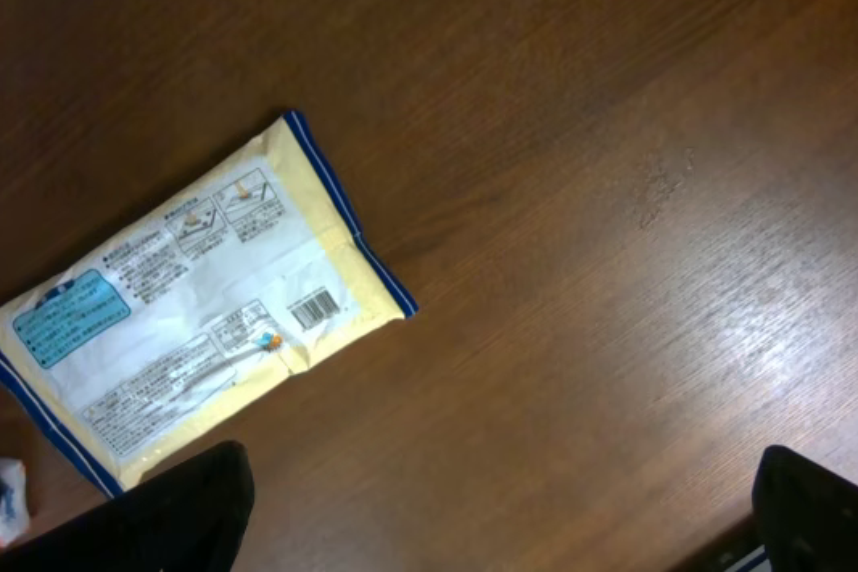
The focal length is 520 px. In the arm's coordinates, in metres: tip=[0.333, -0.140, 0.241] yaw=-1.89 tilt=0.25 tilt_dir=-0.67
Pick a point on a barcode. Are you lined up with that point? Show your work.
Barcode: at (314, 311)
Going straight down, the gripper lands at: (468, 260)
Gap right in the image ≈ -0.091 m
Gap up in the image ≈ -0.026 m
Image right, in the arm's axes = (cos(yaw), sin(yaw)) = (cos(-1.89), sin(-1.89)) = (-0.314, -0.949)
Image up, in the arm's axes = (-sin(yaw), cos(yaw)) = (0.949, -0.314)
Move = gap right × image right + gap up × image up = -0.091 × (-0.314, -0.949) + (-0.026) × (0.949, -0.314) = (0.004, 0.095) m
Target = tip + move = (0.333, -0.140) + (0.004, 0.095) = (0.337, -0.045) m
Distance to move = √(0.004² + 0.095²) = 0.095 m
Lined up (within 0.02 m)? 0.095 ≥ 0.02, so no
